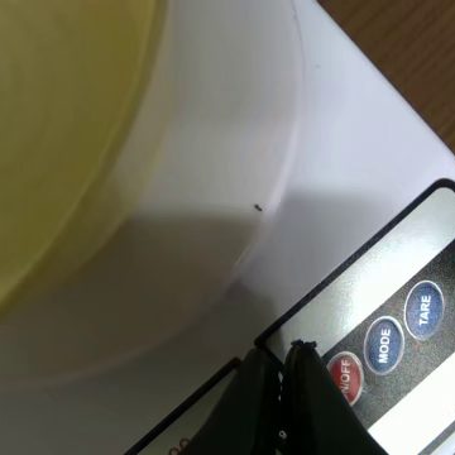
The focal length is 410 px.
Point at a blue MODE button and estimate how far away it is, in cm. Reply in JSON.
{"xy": [386, 334], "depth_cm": 10.9}
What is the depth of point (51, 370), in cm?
9.2
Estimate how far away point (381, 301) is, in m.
0.108
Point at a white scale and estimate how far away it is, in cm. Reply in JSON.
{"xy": [374, 162], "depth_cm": 10.8}
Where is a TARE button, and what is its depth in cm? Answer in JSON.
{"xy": [425, 303], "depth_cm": 10.9}
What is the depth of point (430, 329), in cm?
11.0
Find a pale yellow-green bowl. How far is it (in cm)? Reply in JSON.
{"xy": [12, 76], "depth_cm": 10.7}
